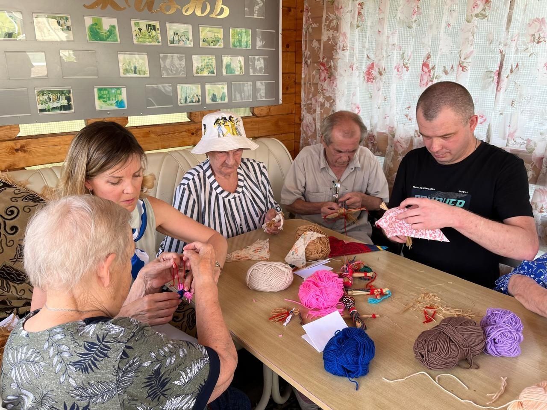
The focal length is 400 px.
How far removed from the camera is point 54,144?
100 inches

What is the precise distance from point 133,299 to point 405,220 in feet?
3.70

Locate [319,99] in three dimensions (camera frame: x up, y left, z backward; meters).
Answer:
(0.94, -0.41, -3.57)

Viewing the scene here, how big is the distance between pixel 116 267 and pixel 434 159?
1622 mm

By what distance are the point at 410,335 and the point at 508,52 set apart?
1.98 metres

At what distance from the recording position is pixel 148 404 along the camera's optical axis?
91cm

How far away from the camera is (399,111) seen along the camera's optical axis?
3000mm

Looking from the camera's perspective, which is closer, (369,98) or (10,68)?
(10,68)

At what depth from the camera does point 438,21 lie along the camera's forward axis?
2662mm

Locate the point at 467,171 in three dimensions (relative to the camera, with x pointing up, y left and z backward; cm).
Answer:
(16, -91, -189)

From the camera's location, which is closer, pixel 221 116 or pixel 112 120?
pixel 221 116

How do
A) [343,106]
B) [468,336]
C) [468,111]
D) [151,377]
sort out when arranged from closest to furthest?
[151,377], [468,336], [468,111], [343,106]

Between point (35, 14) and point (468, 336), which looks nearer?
point (468, 336)

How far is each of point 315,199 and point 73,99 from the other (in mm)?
1698

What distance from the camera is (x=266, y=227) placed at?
2.15 meters

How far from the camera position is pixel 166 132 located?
118 inches

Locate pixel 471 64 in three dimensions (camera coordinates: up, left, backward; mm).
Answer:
(896, -1264, -2570)

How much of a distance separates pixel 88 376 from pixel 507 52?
8.84ft

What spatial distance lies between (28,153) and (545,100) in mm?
3074

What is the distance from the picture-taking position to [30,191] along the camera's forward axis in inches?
75.0

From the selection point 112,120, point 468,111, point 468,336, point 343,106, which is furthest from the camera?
point 343,106

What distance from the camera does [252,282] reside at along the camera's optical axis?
1.58 metres

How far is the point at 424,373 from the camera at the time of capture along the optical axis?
111 cm
